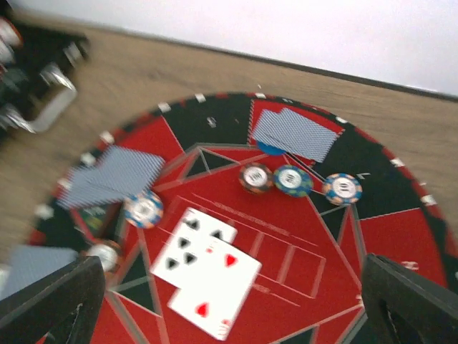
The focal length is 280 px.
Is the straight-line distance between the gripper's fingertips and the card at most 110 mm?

no

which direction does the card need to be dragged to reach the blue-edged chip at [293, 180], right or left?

right

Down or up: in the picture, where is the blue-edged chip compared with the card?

up

